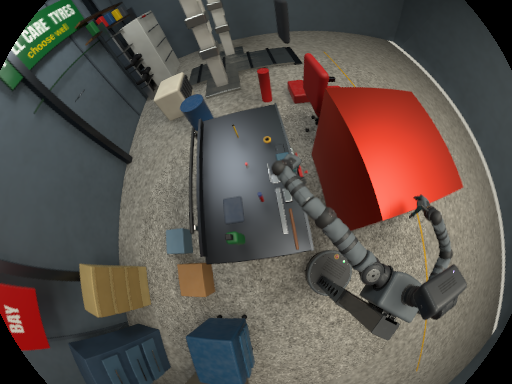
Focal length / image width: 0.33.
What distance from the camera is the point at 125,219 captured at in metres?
2.136

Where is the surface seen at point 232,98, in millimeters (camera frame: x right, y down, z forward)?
(-390, -1551, 2528)

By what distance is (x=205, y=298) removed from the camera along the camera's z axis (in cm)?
162.4

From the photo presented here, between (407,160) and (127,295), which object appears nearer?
(407,160)

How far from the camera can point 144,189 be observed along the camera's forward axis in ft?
7.337

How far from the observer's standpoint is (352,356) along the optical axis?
3.591 feet

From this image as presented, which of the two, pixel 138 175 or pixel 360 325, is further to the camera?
pixel 138 175

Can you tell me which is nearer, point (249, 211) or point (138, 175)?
point (249, 211)

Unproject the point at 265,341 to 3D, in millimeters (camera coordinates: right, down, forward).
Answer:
(104, 1638, 1366)

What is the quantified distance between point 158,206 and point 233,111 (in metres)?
1.782

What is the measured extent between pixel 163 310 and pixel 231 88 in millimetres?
3534

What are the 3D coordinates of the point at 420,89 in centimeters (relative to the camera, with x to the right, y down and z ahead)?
(383.0, -238.6, 210.5)

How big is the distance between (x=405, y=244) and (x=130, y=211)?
3.843 metres

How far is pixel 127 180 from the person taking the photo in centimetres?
237.8

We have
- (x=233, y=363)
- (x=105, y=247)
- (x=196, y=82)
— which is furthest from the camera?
(x=196, y=82)

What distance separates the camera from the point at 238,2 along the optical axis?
2.383m

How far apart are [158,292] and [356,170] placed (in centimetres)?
251.0

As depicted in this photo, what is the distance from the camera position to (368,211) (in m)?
0.860

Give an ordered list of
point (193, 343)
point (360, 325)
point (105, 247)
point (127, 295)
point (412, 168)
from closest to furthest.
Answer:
point (412, 168) < point (193, 343) < point (360, 325) < point (127, 295) < point (105, 247)

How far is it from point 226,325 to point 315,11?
6.686 meters

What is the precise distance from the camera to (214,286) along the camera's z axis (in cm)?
164.6

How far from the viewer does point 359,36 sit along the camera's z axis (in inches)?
120.18

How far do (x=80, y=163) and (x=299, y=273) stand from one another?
318.4cm
